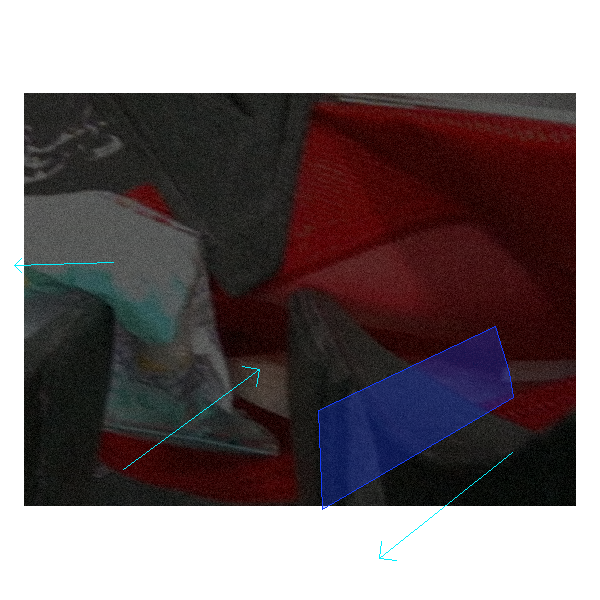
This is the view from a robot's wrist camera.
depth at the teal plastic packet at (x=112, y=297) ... 129 millimeters.
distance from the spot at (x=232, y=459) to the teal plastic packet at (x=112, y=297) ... 49 millimeters.
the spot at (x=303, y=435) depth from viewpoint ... 138 millimeters.
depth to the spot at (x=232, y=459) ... 157 millimeters.
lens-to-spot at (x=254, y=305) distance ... 146 millimeters.
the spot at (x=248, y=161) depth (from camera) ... 134 millimeters.
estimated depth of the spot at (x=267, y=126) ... 132 millimeters.
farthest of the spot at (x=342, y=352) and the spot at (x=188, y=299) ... The spot at (x=188, y=299).
